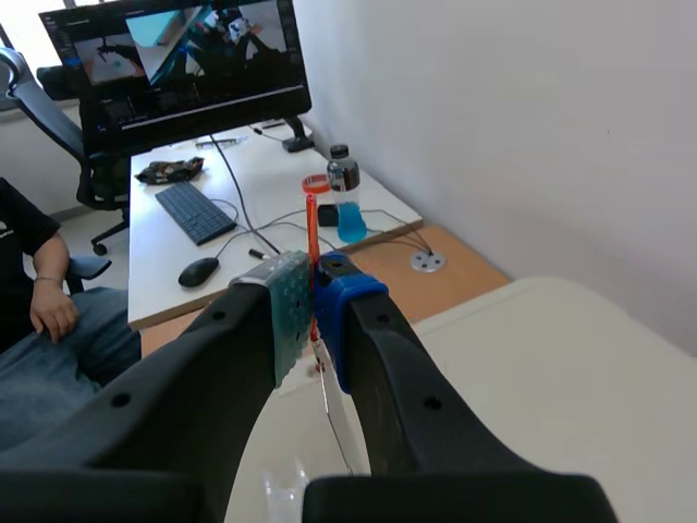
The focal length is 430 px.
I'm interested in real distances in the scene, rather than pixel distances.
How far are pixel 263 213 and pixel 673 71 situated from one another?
939 mm

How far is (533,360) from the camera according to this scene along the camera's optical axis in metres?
0.425

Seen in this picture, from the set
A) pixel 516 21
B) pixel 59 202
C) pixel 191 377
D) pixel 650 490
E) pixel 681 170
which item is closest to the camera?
pixel 191 377

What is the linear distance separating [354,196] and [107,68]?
740 mm

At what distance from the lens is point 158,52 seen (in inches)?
43.64

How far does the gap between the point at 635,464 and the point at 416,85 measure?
80.7 cm

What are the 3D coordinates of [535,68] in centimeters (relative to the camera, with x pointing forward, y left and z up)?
(62.5, -26.8, 28.4)

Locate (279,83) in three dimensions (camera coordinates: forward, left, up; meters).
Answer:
(1.249, 0.220, 0.518)

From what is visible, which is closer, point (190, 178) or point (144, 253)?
point (144, 253)

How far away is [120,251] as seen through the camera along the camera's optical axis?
2510mm

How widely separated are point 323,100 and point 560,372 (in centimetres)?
126.8

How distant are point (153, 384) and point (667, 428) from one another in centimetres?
42.7

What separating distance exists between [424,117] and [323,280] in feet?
2.951

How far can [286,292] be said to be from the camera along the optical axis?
111 mm

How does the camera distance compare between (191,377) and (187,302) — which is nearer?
(191,377)

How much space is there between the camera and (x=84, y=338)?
109.1cm

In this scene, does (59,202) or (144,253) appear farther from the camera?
(59,202)

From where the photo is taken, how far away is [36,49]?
9.030ft

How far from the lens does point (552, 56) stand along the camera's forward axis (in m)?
0.591

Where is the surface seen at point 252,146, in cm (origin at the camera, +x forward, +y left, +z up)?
(161.8, 38.8, 42.9)

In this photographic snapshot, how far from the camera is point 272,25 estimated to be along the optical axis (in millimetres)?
1167

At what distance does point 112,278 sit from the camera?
2279mm

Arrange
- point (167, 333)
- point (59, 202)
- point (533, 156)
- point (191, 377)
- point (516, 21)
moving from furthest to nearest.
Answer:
point (59, 202) > point (167, 333) > point (533, 156) > point (516, 21) > point (191, 377)
